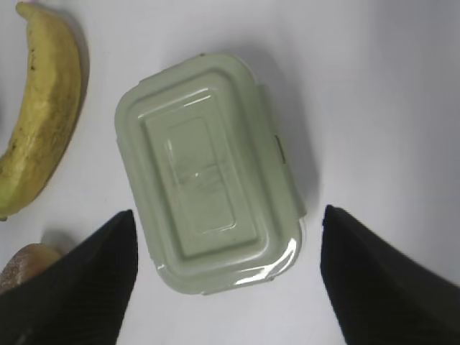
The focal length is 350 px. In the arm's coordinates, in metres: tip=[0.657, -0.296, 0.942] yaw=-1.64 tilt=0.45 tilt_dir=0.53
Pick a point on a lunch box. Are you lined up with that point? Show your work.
Lunch box: pixel (211, 195)
Going straight down, the gripper lands at: (263, 195)
Offset right in the image ≈ -0.033 m
Offset up in the image ≈ -0.001 m
Image right, in the arm's axes = (cos(yaw), sin(yaw)) = (cos(-1.64), sin(-1.64)) = (-0.069, -0.998)
Image up, in the arm's axes = (-sin(yaw), cos(yaw)) = (0.998, -0.069)
Move = offset right × image right + offset up × image up = -0.033 × (-0.069, -0.998) + (-0.001) × (0.998, -0.069) = (0.001, 0.033) m
Target = tip + move = (0.657, -0.296) + (0.001, 0.033) = (0.658, -0.263) m
Distance to move = √(0.001² + 0.033²) = 0.033 m
Lined up (within 0.02 m)? 0.033 ≥ 0.02, so no
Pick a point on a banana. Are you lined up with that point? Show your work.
Banana: pixel (39, 107)
Going straight down, the gripper lands at: (263, 195)
Offset right in the image ≈ -0.183 m
Offset up in the image ≈ 0.057 m
Image right, in the arm's axes = (cos(yaw), sin(yaw)) = (cos(-1.64), sin(-1.64)) = (-0.069, -0.998)
Image up, in the arm's axes = (-sin(yaw), cos(yaw)) = (0.998, -0.069)
Move = offset right × image right + offset up × image up = -0.183 × (-0.069, -0.998) + 0.057 × (0.998, -0.069) = (0.070, 0.179) m
Target = tip + move = (0.657, -0.296) + (0.070, 0.179) = (0.727, -0.117) m
Distance to move = √(0.070² + 0.179²) = 0.192 m
Lined up (within 0.02 m)? 0.192 ≥ 0.02, so no
